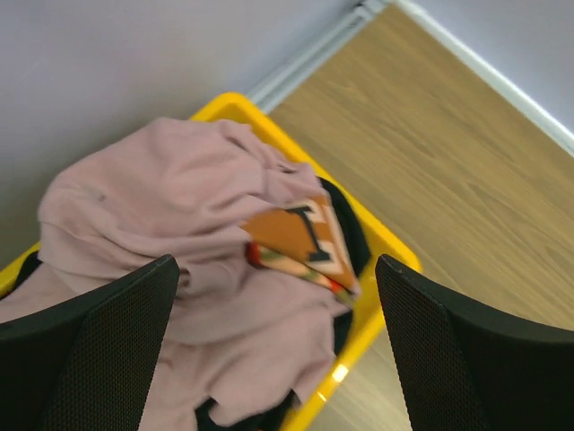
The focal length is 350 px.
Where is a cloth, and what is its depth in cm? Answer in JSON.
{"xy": [174, 189], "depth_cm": 21.9}
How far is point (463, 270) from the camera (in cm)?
39.1
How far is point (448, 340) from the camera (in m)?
0.083
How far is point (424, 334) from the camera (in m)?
0.098
